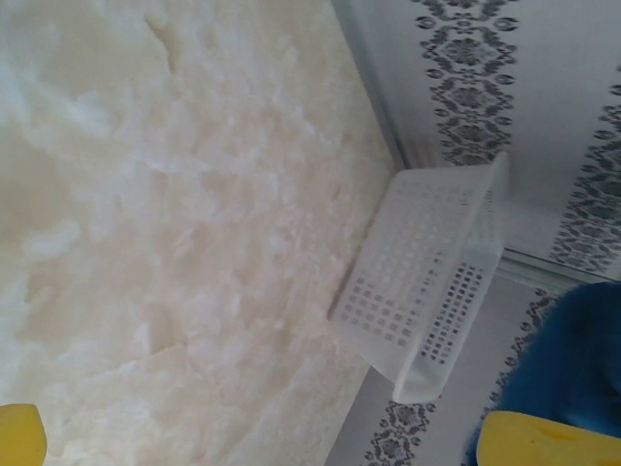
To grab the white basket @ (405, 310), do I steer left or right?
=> Measured against the claw, the white basket @ (405, 310) lies right.
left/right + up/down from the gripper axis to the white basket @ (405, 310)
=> The alignment correction needed for the white basket @ (405, 310) in gripper coordinates is 13.5 cm to the right and 14.2 cm down.
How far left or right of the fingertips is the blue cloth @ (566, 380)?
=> The side-to-side move that centers the gripper on the blue cloth @ (566, 380) is 21.8 cm to the right.
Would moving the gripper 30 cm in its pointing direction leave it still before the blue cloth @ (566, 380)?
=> no
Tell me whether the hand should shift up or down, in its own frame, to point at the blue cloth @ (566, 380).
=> In the tool frame, pointing straight at the blue cloth @ (566, 380) requires the gripper to move down.
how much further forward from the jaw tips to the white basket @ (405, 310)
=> For the fingertips to be even with the white basket @ (405, 310), the arm must advance 28.4 cm.
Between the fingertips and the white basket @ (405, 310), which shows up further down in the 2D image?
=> The fingertips are further down in the 2D image.
